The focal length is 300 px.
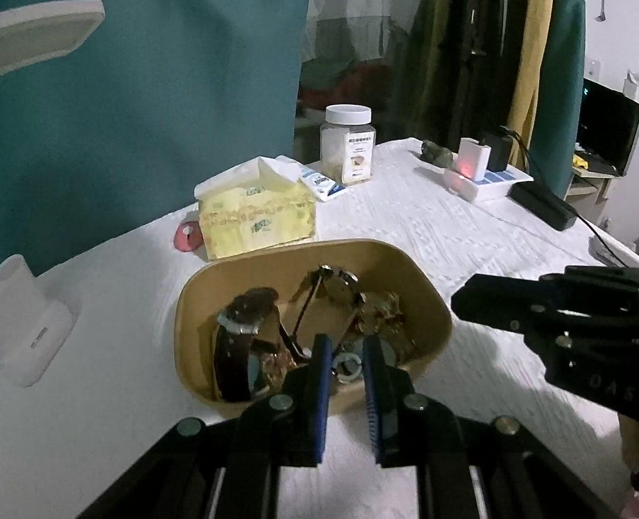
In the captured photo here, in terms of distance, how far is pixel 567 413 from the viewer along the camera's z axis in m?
0.152

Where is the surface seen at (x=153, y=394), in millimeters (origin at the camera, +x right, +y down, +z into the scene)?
(-126, 98, 181)

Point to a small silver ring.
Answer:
(347,368)

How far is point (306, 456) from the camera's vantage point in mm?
65

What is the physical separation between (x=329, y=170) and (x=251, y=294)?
31.2cm

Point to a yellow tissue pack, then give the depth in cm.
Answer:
(259,217), 28.6 cm

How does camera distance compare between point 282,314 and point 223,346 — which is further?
point 282,314

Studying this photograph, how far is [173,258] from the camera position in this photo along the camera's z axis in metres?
0.306

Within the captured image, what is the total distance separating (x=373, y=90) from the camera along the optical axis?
120.3 centimetres

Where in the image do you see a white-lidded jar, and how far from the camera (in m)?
(349, 144), 0.389 m

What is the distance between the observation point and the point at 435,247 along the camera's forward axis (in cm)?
31.7

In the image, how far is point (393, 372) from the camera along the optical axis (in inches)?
3.81

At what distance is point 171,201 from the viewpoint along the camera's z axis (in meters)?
0.369

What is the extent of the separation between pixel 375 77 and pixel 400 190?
1.037 meters

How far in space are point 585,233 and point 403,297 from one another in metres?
0.401

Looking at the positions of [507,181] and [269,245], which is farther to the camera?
[507,181]

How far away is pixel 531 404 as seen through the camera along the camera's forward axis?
0.543ft

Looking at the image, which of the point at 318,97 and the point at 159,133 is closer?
the point at 159,133

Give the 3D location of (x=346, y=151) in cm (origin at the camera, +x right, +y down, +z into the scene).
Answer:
(3.5, -14.9, 39.4)

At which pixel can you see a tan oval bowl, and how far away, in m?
(425,290), 0.198 m

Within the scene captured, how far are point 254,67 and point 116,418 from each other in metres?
0.379
